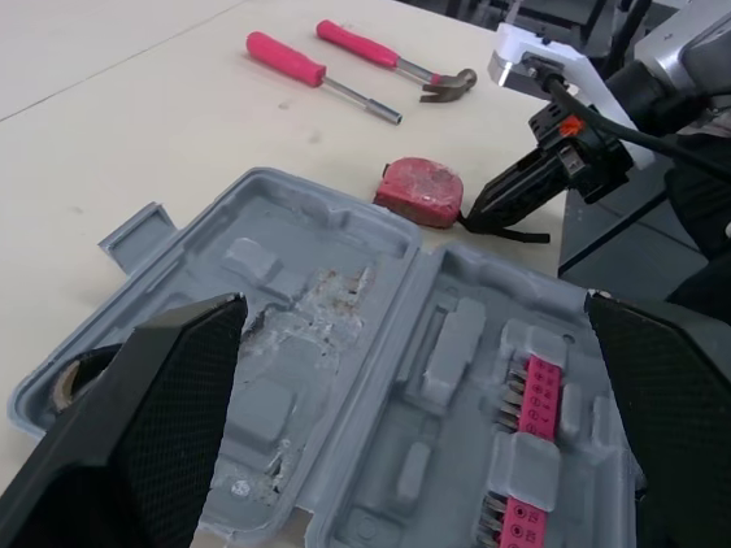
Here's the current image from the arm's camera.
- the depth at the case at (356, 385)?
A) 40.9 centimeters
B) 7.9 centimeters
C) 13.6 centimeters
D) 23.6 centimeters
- D) 23.6 centimeters
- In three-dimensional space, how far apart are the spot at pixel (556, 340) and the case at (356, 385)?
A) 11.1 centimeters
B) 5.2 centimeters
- A) 11.1 centimeters
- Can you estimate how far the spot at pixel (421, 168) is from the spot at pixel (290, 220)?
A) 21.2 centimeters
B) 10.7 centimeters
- B) 10.7 centimeters
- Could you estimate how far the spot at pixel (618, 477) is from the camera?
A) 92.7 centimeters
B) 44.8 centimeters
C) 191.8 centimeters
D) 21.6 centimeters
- D) 21.6 centimeters
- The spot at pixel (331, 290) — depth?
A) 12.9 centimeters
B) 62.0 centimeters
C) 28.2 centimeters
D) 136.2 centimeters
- C) 28.2 centimeters
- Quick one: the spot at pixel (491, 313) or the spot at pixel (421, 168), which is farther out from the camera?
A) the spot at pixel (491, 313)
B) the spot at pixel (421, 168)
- B) the spot at pixel (421, 168)
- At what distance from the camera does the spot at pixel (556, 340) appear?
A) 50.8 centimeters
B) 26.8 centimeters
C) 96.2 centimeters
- B) 26.8 centimeters
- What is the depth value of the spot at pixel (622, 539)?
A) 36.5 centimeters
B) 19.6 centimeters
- B) 19.6 centimeters
